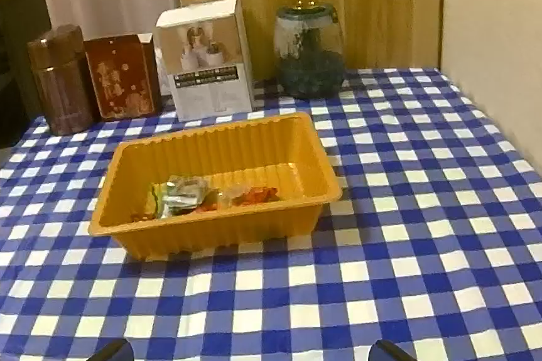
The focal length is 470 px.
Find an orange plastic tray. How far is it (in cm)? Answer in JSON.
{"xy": [316, 165], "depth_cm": 55.2}
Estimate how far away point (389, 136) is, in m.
0.692
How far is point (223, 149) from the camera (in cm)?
64.8
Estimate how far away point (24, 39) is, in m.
0.975
